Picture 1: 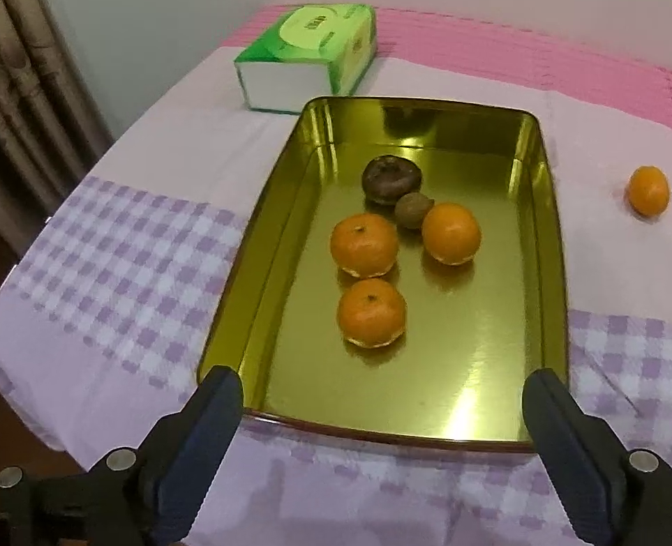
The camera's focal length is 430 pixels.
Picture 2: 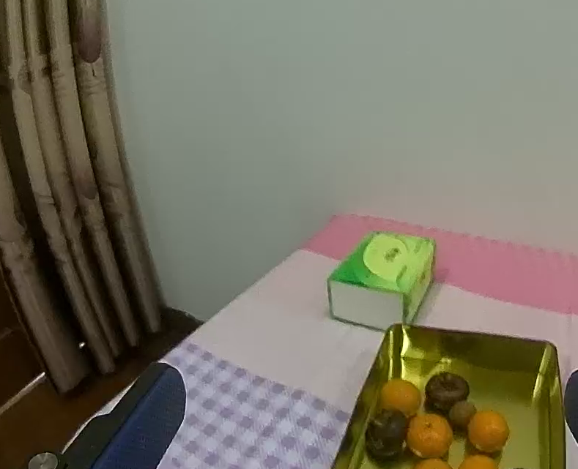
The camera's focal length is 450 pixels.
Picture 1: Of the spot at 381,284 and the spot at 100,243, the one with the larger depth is the spot at 100,243.
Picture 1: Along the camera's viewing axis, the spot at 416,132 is 32.2cm out.
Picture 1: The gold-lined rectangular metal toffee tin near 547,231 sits 24.2cm from the camera.
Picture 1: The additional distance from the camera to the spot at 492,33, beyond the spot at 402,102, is 14.2cm.
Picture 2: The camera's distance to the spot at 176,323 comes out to 134.7cm.
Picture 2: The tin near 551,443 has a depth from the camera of 32.3cm.
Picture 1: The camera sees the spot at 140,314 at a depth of 28.3cm.
